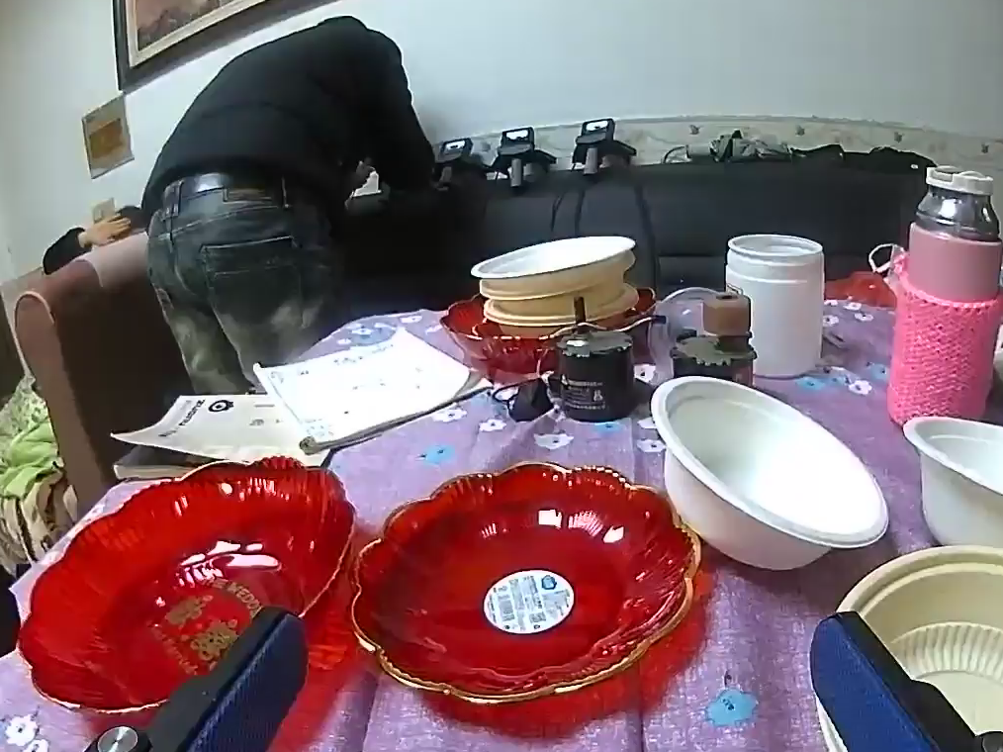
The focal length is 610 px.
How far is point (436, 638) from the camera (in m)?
0.263
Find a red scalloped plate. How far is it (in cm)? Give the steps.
Pixel: (524, 583)
Endpoints: (352, 616), (700, 548)
Apparent size = √((700 - 352)² + (616 - 548)²) = 355 px
Physical size ≈ 15.6 cm
Depth = focal length × physical size / apparent size = 610 × 15.6 / 355 = 26.8 cm
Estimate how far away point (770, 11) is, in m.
1.227
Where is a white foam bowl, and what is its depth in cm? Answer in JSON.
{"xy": [761, 480], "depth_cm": 32.5}
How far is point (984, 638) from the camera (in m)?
0.200
